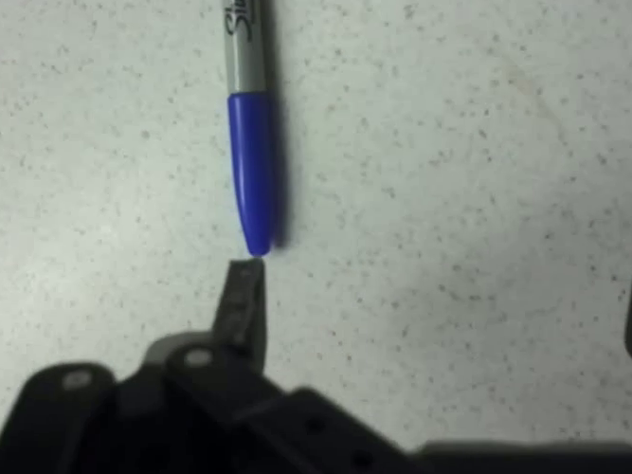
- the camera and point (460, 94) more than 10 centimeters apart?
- Yes.
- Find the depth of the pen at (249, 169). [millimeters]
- Estimated at 215 millimeters.
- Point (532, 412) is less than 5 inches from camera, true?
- No.
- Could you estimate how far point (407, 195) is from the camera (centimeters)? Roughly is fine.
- 21 centimeters, roughly.
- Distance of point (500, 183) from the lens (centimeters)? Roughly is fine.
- Its depth is about 19 centimeters.
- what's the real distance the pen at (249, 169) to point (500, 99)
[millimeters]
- My estimate is 77 millimeters.
